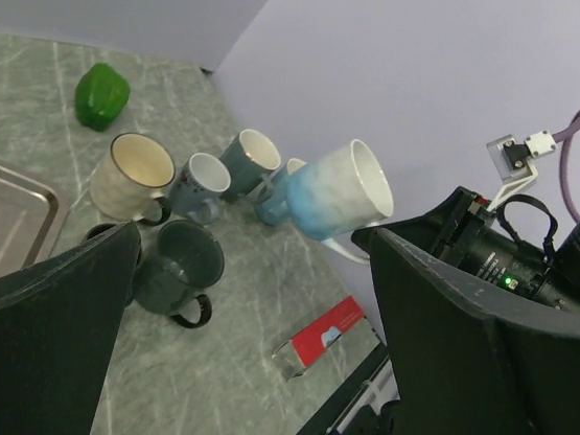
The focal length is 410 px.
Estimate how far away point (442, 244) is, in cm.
35.9
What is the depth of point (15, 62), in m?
0.60
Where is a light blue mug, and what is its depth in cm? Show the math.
Pixel: (272, 210)
Edge pixels: (268, 223), (289, 159)
Apparent span = √((289 - 268)² + (223 - 159)²) = 67 px
Actual span ≈ 11.9 cm
Depth = focal length · actual span / apparent span = 410 · 11.9 / 67 = 72.8 cm
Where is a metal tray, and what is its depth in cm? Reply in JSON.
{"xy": [12, 214], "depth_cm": 46.1}
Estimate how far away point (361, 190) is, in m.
0.40
